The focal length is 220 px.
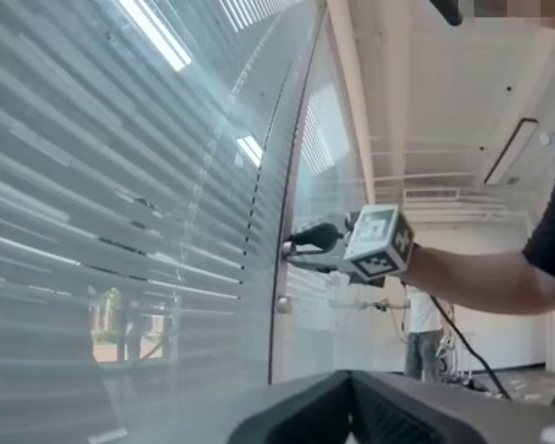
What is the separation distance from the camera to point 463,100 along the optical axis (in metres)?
1.92

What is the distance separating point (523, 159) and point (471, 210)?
1.18m

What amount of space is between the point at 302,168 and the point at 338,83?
0.95 meters

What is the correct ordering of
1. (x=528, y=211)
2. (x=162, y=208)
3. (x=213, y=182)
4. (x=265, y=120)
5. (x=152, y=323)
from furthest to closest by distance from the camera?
(x=528, y=211)
(x=265, y=120)
(x=213, y=182)
(x=162, y=208)
(x=152, y=323)

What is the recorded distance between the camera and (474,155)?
243.9cm

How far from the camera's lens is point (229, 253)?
12.03 inches

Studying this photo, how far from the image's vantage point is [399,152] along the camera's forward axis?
2950 millimetres

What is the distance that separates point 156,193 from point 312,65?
725 mm

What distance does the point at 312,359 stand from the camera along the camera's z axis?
1.623 feet

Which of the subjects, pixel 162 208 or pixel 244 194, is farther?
pixel 244 194

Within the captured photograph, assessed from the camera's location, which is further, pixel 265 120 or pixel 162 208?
pixel 265 120

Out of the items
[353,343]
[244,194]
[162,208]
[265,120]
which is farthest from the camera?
[353,343]

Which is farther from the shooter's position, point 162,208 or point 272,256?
point 272,256

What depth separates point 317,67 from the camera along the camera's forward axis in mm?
746

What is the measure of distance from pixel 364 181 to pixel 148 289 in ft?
7.40

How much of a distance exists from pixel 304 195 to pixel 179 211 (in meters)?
0.37

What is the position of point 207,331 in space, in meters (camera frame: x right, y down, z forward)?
(-0.090, 0.128, 0.247)

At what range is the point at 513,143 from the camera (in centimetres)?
145.0

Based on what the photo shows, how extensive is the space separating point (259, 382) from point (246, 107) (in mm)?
454

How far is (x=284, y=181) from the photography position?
46.2cm

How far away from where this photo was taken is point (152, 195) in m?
0.22

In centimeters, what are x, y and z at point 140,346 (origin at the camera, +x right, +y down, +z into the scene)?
(-13.2, 10.6, 17.5)

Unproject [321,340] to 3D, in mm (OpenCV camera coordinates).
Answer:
(119, 351, 575)
